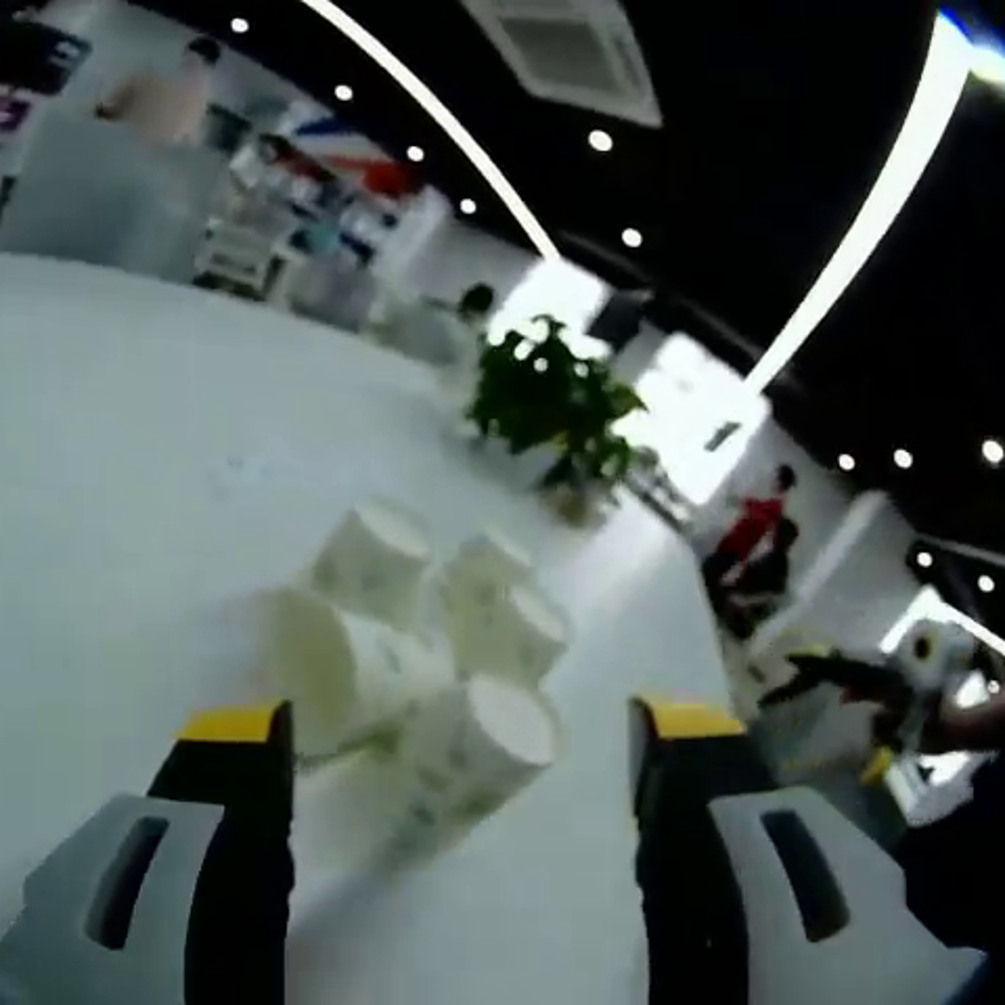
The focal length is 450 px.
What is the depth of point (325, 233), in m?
3.062
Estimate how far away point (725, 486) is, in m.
4.745
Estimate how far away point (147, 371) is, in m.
0.371
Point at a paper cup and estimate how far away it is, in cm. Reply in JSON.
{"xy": [373, 560], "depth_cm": 22.9}
